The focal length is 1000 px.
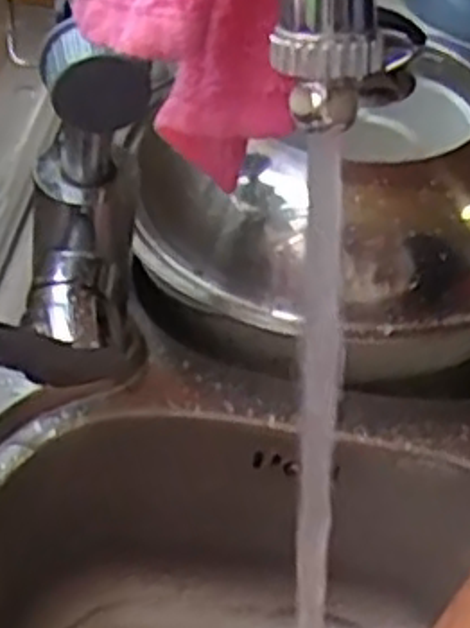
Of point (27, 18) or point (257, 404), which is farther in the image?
point (257, 404)

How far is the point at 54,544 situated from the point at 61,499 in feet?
0.121

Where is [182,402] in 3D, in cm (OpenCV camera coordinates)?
(-2.7, 4.6, 53.6)

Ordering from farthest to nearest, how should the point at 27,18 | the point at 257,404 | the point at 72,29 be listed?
the point at 257,404 → the point at 27,18 → the point at 72,29

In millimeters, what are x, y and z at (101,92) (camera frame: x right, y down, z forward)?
(-52, -86, 384)

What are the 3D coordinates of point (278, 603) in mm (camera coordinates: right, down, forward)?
(27, 172, 624)

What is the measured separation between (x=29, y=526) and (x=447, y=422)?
23.0 centimetres

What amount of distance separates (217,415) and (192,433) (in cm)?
1.7

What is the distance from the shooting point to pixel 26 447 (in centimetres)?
50.6

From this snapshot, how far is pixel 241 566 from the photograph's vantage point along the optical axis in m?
0.623

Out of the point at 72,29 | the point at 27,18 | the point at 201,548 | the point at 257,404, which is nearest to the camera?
the point at 72,29

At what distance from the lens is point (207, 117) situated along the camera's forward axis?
303mm

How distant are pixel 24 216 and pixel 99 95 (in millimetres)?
225

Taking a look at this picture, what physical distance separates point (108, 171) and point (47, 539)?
21.9cm

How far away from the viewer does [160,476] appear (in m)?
0.563

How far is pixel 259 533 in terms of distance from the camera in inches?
23.86

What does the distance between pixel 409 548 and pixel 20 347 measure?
27.7cm

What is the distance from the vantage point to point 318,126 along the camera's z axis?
0.764 ft

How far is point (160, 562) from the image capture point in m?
0.616

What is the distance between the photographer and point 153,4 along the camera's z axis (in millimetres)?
257

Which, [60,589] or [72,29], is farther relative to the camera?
[60,589]

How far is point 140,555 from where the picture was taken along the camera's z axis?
61.1 cm
